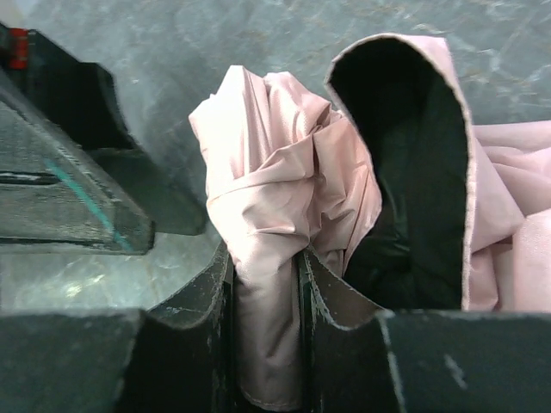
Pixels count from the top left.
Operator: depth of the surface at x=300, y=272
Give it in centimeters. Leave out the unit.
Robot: 11.4
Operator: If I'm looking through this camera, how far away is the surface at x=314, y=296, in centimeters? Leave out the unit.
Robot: 8.6
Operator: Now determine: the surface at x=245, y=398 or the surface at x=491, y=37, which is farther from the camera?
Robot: surface at x=491, y=37
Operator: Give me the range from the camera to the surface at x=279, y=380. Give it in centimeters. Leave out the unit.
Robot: 10.5
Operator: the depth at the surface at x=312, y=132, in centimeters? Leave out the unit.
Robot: 12.6
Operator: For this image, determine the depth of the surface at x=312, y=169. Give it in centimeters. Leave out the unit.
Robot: 12.5
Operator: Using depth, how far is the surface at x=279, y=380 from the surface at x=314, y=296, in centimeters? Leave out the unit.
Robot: 3.8
